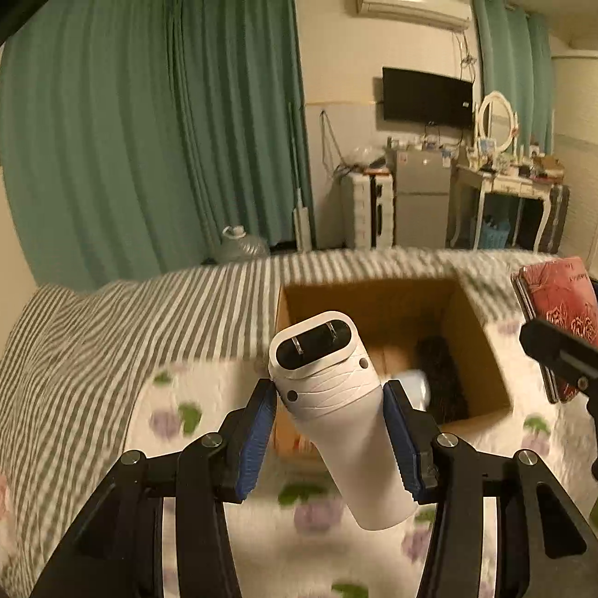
The white bottle @ (x=324, y=376) is roughly 3cm across.
